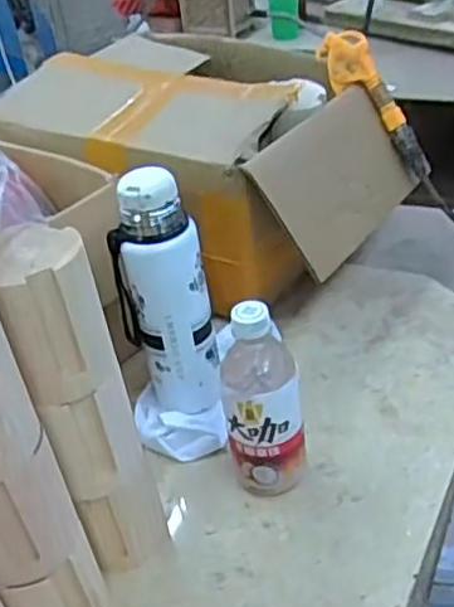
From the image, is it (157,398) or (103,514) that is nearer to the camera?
(103,514)

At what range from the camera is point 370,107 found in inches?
35.81

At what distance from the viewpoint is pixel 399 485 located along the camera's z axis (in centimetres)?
65.3

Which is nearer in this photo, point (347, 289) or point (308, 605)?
point (308, 605)

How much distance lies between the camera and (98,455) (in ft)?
1.776

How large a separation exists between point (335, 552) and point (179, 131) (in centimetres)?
48.9

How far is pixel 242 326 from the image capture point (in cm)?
57.6

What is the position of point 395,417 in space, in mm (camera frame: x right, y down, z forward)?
(170, 115, 729)

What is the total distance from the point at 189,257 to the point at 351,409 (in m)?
0.231

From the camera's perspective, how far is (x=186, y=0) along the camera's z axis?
201.5 centimetres

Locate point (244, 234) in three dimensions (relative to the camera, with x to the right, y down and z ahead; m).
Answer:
(0.020, -0.074, 0.817)

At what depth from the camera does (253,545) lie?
2.027 feet

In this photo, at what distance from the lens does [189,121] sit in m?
0.857

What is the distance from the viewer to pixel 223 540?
2.058ft

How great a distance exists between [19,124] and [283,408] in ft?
1.671

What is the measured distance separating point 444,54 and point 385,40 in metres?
0.162

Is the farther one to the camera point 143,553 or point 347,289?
point 347,289

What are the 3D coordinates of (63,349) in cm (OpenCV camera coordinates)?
(-10.8, 3.1, 48.7)

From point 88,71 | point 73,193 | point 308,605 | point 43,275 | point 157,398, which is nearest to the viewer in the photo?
point 43,275

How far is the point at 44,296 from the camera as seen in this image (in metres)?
0.462

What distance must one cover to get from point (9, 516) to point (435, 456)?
1.305 ft

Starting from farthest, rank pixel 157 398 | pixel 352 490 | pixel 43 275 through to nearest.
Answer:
1. pixel 157 398
2. pixel 352 490
3. pixel 43 275

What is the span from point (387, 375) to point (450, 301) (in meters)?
0.160
